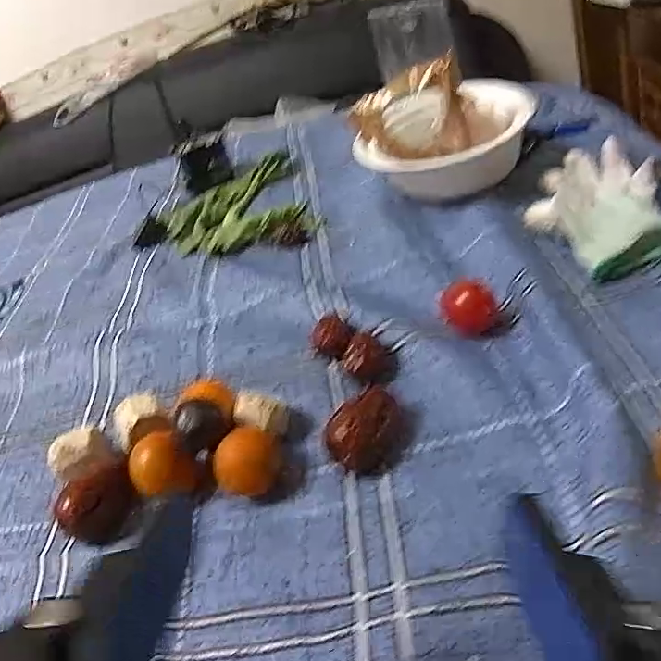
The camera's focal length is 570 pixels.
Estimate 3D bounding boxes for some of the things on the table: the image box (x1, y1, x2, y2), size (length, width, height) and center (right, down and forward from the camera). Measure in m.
dark red dried date: [324, 386, 401, 474], [0.037, 0.023, 0.019], [0.016, 0.045, 0.245] m

